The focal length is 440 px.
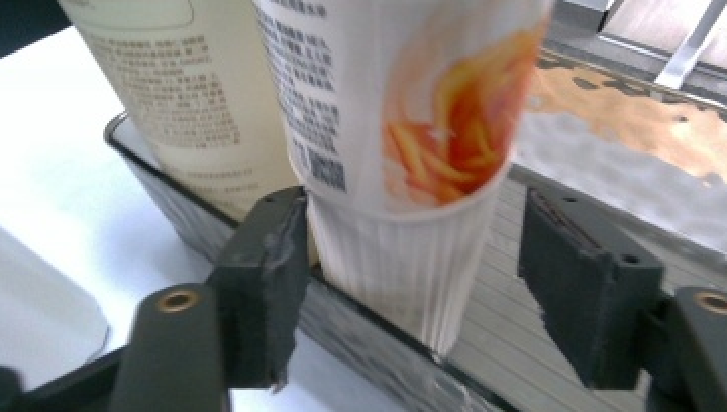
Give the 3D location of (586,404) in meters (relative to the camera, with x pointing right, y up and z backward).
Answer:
(0.090, -0.080, -0.176)

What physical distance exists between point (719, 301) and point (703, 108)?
14.9 centimetres

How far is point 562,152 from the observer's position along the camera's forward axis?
0.760ft

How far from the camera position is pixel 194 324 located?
6.2cm

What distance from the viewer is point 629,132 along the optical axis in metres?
0.20

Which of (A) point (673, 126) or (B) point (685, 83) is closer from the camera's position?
(A) point (673, 126)

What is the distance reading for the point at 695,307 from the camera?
0.06 m

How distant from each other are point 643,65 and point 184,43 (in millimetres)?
1542

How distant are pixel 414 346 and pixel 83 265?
0.646ft

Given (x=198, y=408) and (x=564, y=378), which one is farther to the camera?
(x=564, y=378)

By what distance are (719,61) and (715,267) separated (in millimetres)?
1520

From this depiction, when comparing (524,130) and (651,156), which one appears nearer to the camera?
(651,156)

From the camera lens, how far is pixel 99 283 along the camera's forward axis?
226 millimetres

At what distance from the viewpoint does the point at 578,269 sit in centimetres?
7.9

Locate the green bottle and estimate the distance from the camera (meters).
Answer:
(152,63), 0.120 meters

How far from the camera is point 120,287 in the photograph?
0.735ft

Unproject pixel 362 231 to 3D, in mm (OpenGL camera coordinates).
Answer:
(0, -6, -109)

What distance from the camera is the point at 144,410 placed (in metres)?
0.05
